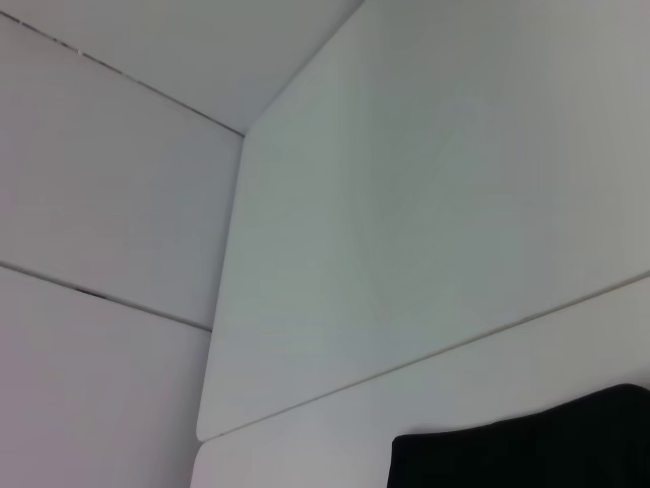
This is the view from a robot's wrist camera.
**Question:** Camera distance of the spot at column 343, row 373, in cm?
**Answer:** 62.8 centimetres

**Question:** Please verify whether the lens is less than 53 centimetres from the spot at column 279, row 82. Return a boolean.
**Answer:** false

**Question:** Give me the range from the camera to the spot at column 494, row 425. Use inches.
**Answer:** 17.7 inches

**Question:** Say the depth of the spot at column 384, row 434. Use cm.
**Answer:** 54.4 centimetres

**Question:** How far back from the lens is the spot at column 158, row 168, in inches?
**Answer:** 39.8 inches

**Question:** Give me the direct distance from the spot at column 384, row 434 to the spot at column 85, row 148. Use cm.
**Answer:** 66.0 centimetres

